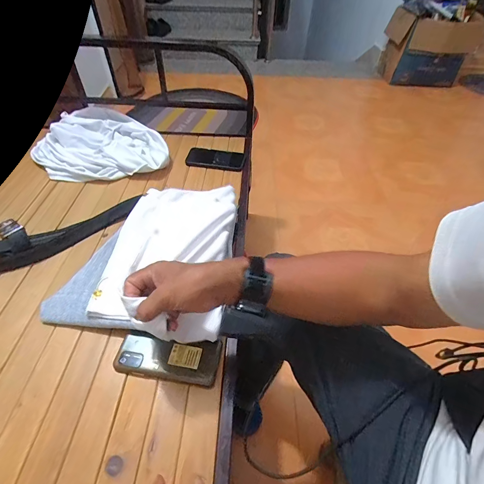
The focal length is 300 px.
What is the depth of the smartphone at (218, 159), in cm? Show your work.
Opposite edges: (186, 156), (243, 162)
True size across the view ≈ 16.3 cm
Size in the image = √((243 − 186)² + (162 − 156)²) = 57 px
Distance = focal length × true size ÷ size in the image = 300 × 16.3 ÷ 57 = 85.8 cm
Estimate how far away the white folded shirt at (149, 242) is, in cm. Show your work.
Opposite edges: (166, 189), (166, 340)
True size across the view ≈ 29.1 cm
Size in the image = 340 − 189 = 151 px
Distance = focal length × true size ÷ size in the image = 300 × 29.1 ÷ 151 = 57.8 cm
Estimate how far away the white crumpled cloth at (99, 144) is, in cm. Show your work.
Opposite edges: (30, 152), (168, 146)
True size across the view ≈ 39.7 cm
Size in the image = √((168 − 30)² + (152 − 146)²) = 138 px
Distance = focal length × true size ÷ size in the image = 300 × 39.7 ÷ 138 = 86.3 cm
